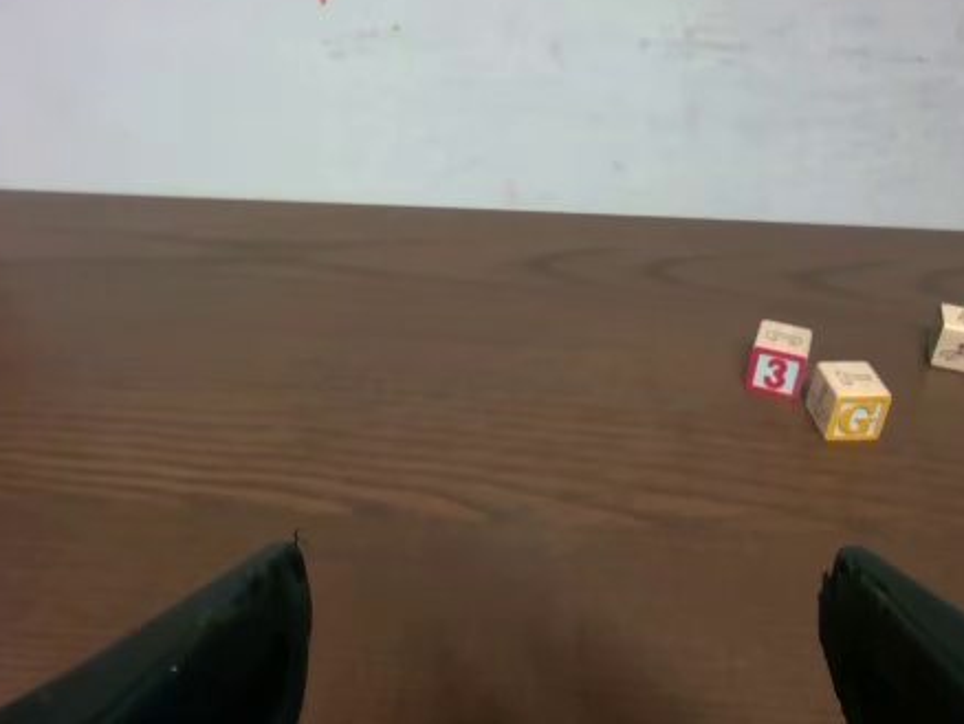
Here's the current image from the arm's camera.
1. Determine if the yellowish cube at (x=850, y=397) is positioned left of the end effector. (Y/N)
N
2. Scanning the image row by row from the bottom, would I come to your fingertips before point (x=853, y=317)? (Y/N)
Y
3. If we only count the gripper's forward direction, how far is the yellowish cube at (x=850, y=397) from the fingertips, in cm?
23.7cm
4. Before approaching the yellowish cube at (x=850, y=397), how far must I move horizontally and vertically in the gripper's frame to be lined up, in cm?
right: 14.2cm, then down: 11.7cm
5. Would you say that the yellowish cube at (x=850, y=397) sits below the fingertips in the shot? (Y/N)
N
